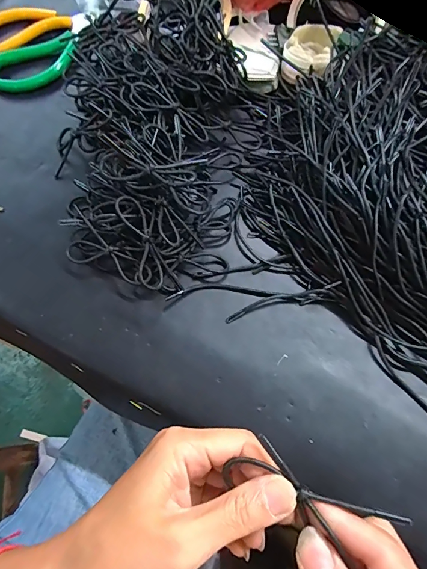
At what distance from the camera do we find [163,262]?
284 millimetres

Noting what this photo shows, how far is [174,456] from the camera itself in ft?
0.599

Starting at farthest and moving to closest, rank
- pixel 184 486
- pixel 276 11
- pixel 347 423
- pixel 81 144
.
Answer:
pixel 276 11
pixel 81 144
pixel 347 423
pixel 184 486

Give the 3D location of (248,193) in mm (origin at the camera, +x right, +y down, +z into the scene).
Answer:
(30, -79, 327)

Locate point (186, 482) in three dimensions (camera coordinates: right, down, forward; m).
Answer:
(-0.013, 0.097, 0.183)

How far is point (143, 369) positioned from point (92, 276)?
0.085m

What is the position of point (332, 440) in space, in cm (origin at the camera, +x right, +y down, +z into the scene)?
(8.1, 10.6, 25.4)

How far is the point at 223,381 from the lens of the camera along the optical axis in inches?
10.59

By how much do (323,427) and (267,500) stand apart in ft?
0.320

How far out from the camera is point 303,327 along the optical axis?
28.6 centimetres

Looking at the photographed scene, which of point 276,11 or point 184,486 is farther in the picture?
point 276,11

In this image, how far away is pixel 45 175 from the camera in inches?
12.94

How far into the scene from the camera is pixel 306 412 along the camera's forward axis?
0.859ft

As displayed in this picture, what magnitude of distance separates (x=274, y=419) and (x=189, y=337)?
0.084 meters

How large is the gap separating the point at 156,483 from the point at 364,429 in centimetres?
15.5

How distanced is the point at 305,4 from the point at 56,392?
94.6 cm

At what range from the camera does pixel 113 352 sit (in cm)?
28.1

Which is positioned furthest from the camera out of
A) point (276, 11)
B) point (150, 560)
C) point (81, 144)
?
point (276, 11)

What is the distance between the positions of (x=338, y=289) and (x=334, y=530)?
0.164m

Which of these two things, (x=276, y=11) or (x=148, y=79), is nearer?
(x=148, y=79)

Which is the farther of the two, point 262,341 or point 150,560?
point 262,341

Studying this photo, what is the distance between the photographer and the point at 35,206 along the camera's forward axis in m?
0.320

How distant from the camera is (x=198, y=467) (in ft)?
0.614
